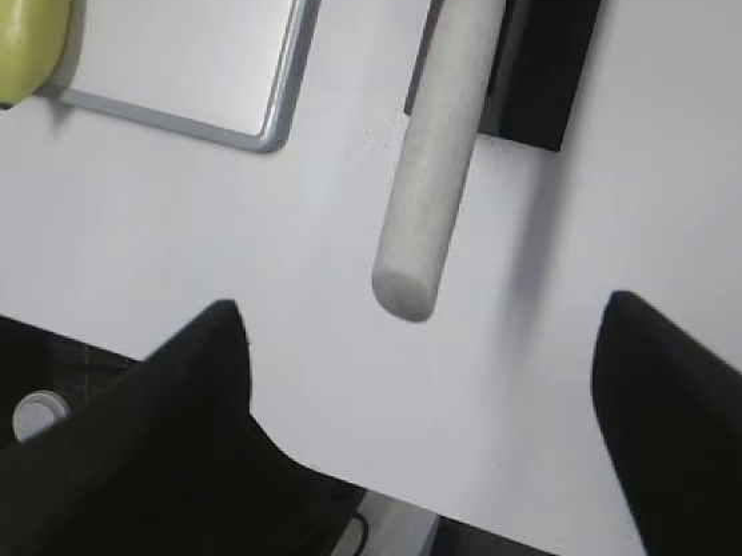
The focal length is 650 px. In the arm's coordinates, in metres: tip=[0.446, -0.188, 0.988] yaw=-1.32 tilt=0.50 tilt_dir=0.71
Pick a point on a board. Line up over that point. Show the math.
Board: at (287, 64)
Where the gripper would land: (511, 269)
Error right in the image: about -0.110 m
Error up in the image: about 0.103 m
Image right, in the arm's axes = (cos(yaw), sin(yaw)) = (cos(-1.32), sin(-1.32)) = (0.248, -0.969)
Image up, in the arm's axes = (-sin(yaw), cos(yaw)) = (0.969, 0.248)
Move = error right * image right + error up * image up = -0.110 * (0.248, -0.969) + 0.103 * (0.969, 0.248) = (0.073, 0.132) m
Goal = tip + move = (0.446, -0.188) + (0.073, 0.132) = (0.519, -0.056) m
Length of the move = sqrt(0.073^2 + 0.132^2) = 0.151 m
Lined up before the move (within 0.02 m)? 0.151 >= 0.02, so no
